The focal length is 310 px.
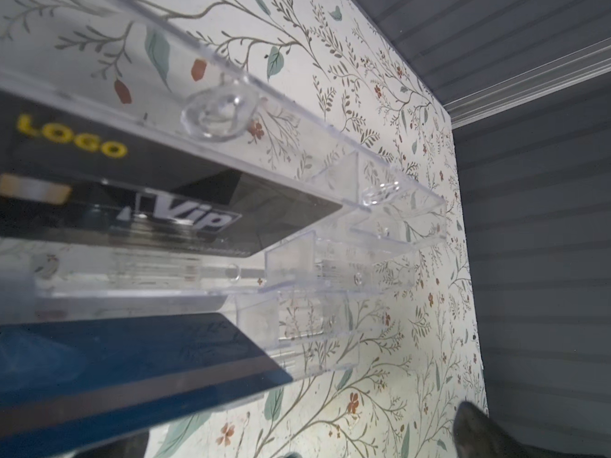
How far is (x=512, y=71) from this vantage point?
57.7cm

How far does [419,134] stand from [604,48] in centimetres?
34.1

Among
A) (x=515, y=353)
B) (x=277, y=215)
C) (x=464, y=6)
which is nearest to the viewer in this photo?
(x=277, y=215)

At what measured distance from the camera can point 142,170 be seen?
0.06 m

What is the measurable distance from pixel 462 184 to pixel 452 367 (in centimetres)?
36.9

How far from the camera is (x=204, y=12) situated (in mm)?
197

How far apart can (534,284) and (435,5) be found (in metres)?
0.46

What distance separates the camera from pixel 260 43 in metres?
0.23

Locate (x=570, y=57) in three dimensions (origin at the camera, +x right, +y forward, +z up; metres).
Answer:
(0.443, 0.540, 0.268)

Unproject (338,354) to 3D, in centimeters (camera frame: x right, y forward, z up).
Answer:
(2.7, 24.7, -9.5)

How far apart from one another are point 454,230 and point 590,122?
11.12 inches

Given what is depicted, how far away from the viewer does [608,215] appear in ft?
1.67

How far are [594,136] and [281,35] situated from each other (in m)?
0.57

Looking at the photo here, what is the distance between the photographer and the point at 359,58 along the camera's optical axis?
1.153 feet

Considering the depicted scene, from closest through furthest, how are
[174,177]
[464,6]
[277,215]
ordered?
[174,177] → [277,215] → [464,6]

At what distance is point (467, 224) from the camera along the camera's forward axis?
0.64 meters

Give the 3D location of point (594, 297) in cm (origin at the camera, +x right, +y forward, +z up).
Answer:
(46.9, 50.7, -10.5)

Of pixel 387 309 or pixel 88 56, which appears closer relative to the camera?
pixel 88 56

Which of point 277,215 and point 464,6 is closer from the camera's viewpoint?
point 277,215

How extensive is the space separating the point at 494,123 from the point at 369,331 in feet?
1.80

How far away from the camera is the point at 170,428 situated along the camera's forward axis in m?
0.14

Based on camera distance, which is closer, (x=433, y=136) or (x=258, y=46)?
(x=258, y=46)

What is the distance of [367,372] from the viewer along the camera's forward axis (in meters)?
0.27
